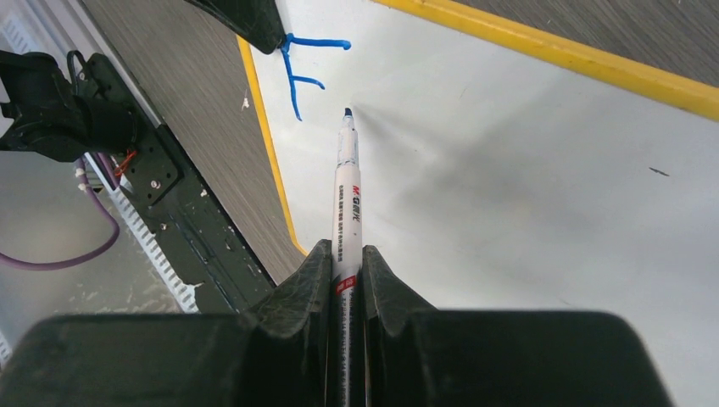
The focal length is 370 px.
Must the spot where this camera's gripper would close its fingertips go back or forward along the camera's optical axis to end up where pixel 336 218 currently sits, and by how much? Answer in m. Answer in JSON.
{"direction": "back", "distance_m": 0.023}

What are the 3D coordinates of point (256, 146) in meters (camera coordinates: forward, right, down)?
(0.405, -0.109, -0.068)

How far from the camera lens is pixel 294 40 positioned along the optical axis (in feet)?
0.506

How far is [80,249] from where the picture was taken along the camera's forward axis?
0.506 meters

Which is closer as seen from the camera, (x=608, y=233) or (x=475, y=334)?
(x=475, y=334)

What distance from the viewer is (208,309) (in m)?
0.444

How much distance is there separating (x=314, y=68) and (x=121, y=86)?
40.4 centimetres

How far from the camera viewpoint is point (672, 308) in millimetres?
143

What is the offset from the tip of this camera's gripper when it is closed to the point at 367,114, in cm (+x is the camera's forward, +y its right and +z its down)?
(1.3, 0.9, -6.0)

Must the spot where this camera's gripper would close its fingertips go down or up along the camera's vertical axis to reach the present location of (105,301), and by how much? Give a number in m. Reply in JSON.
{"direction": "down", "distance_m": 0.110}

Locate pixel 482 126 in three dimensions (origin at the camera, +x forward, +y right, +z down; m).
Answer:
(0.132, 0.046, -0.029)

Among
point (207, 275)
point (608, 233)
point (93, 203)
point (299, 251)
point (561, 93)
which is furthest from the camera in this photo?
point (93, 203)

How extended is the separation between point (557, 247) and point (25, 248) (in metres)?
0.700

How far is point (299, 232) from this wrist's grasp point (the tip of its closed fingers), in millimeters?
193

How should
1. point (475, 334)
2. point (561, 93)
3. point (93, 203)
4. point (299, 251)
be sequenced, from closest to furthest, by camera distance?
point (475, 334)
point (561, 93)
point (299, 251)
point (93, 203)

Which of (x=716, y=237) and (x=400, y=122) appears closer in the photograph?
(x=716, y=237)

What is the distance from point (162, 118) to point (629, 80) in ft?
1.556

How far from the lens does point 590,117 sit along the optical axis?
0.108m

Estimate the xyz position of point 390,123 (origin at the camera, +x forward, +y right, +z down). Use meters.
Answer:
(0.159, 0.015, -0.037)

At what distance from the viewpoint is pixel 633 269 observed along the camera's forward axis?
0.461ft

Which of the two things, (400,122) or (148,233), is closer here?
(400,122)

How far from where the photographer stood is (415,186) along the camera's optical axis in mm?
183

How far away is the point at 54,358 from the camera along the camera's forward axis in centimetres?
3.2

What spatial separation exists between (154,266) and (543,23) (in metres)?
0.500

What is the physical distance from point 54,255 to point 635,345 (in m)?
0.676

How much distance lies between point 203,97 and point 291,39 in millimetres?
311

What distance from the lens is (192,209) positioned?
43.9 cm
